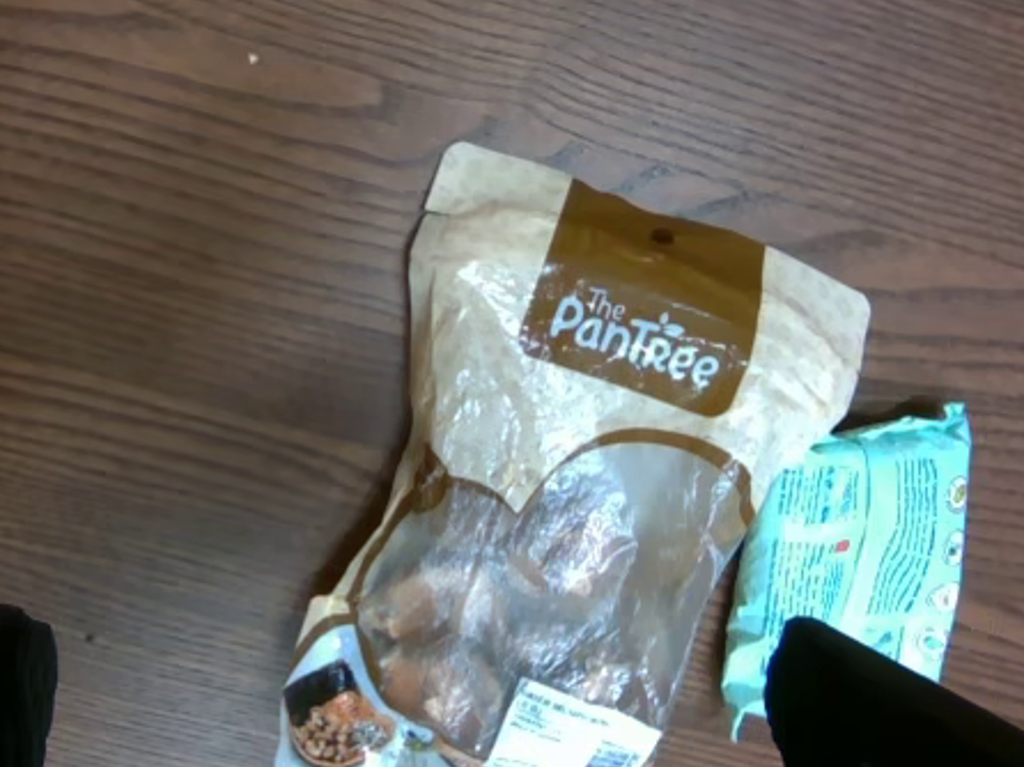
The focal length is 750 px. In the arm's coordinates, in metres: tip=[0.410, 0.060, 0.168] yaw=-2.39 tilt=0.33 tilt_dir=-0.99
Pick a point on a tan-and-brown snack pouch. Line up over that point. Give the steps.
Tan-and-brown snack pouch: at (637, 350)
Spot straight below the gripper: (370, 418)
Gap right in the image ≈ 0.082 m
Gap up in the image ≈ 0.028 m
Image right, in the arm's axes = (cos(yaw), sin(yaw)) = (cos(-2.39), sin(-2.39)) = (-0.731, -0.683)
Image up, in the arm's axes = (-sin(yaw), cos(yaw)) = (0.683, -0.731)
Move = gap right * image right + gap up * image up = 0.082 * (-0.731, -0.683) + 0.028 * (0.683, -0.731) = (-0.041, -0.076) m
Target = tip + move = (0.410, 0.060) + (-0.041, -0.076) = (0.369, -0.016) m
Length of the move = sqrt((-0.041)^2 + (-0.076)^2) = 0.086 m
Already lined up (within 0.02 m)? 0.086 >= 0.02, so no
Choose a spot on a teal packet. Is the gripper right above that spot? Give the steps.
Teal packet: at (855, 538)
Spot straight below the gripper: (370, 418)
Gap right in the image ≈ 0.166 m
Gap up in the image ≈ -0.038 m
Image right, in the arm's axes = (cos(yaw), sin(yaw)) = (cos(-2.39), sin(-2.39)) = (-0.731, -0.683)
Image up, in the arm's axes = (-sin(yaw), cos(yaw)) = (0.683, -0.731)
Move = gap right * image right + gap up * image up = 0.166 * (-0.731, -0.683) + (-0.038) * (0.683, -0.731) = (-0.147, -0.086) m
Target = tip + move = (0.410, 0.060) + (-0.147, -0.086) = (0.263, -0.026) m
Length of the move = sqrt((-0.147)^2 + (-0.086)^2) = 0.170 m
Lined up (within 0.02 m)? 0.170 >= 0.02, so no
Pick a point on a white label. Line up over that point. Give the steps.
White label: at (575, 745)
Spot straight below the gripper: (370, 418)
Gap right in the image ≈ 0.069 m
Gap up in the image ≈ -0.105 m
Image right, in the arm's axes = (cos(yaw), sin(yaw)) = (cos(-2.39), sin(-2.39)) = (-0.731, -0.683)
Image up, in the arm's axes = (-sin(yaw), cos(yaw)) = (0.683, -0.731)
Move = gap right * image right + gap up * image up = 0.069 * (-0.731, -0.683) + (-0.105) * (0.683, -0.731) = (-0.122, 0.030) m
Target = tip + move = (0.410, 0.060) + (-0.122, 0.030) = (0.288, 0.090) m
Length of the move = sqrt((-0.122)^2 + 0.030^2) = 0.126 m
Already lined up (within 0.02 m)? 0.126 >= 0.02, so no
